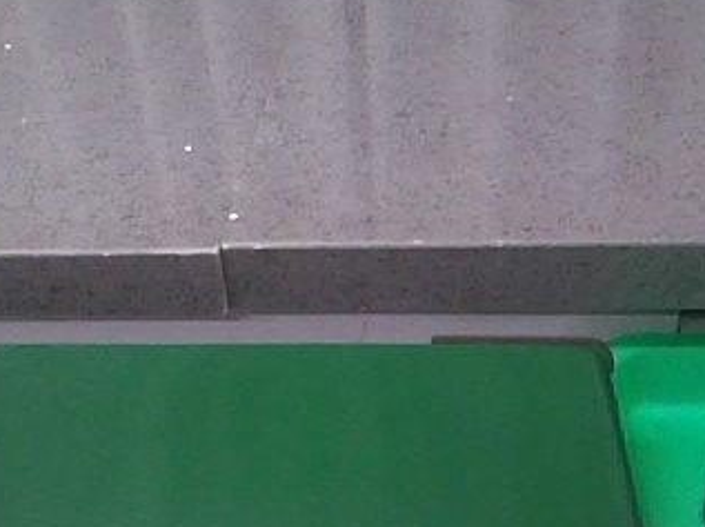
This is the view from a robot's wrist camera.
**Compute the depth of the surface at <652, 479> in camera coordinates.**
51.5 cm

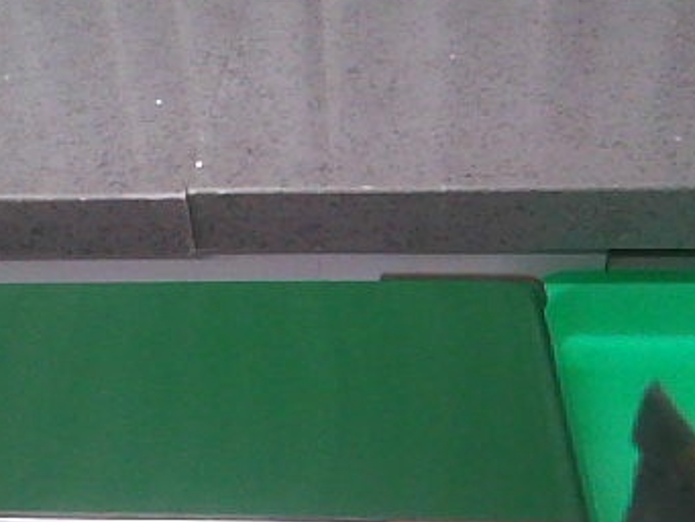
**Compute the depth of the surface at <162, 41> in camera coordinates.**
69.1 cm

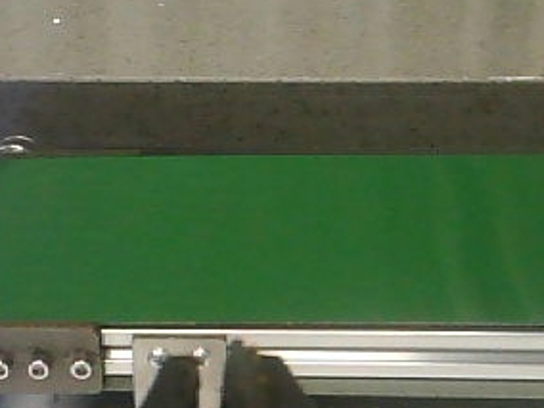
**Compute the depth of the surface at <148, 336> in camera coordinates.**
33.0 cm

